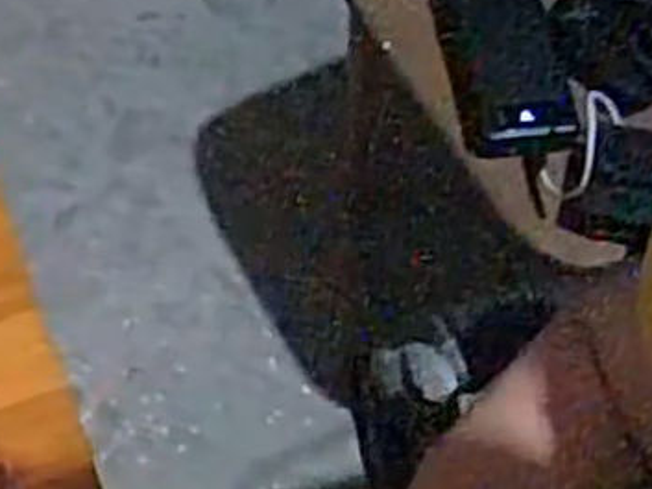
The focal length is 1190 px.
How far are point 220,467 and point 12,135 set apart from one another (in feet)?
1.47

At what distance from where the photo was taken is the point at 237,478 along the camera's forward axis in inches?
44.98

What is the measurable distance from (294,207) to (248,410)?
214mm

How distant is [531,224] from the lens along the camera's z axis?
83.8 centimetres

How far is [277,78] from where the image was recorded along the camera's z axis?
1.43m

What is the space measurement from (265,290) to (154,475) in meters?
0.22

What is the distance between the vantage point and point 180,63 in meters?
1.43

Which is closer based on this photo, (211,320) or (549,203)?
(549,203)

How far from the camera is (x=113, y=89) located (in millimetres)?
1376

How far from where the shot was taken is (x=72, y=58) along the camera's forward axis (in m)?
1.39

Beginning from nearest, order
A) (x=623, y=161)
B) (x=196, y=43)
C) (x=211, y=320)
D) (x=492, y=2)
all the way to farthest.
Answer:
1. (x=623, y=161)
2. (x=492, y=2)
3. (x=211, y=320)
4. (x=196, y=43)

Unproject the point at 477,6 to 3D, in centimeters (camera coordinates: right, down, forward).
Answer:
(11.4, -18.0, 93.1)

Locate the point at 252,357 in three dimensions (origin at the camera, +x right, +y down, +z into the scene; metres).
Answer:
(-0.076, 0.115, 1.216)

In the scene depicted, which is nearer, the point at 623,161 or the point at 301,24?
the point at 623,161

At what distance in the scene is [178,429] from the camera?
3.800 ft

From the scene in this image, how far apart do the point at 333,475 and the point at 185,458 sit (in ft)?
0.47

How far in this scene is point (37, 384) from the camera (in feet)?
1.41

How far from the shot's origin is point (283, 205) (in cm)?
112.8

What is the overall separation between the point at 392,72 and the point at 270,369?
1.298 ft

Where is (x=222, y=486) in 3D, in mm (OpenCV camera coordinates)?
(-100, 233, 1136)

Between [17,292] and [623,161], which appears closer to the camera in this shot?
[17,292]

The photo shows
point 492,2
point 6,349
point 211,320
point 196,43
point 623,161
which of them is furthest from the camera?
point 196,43

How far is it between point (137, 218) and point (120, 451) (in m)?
0.27
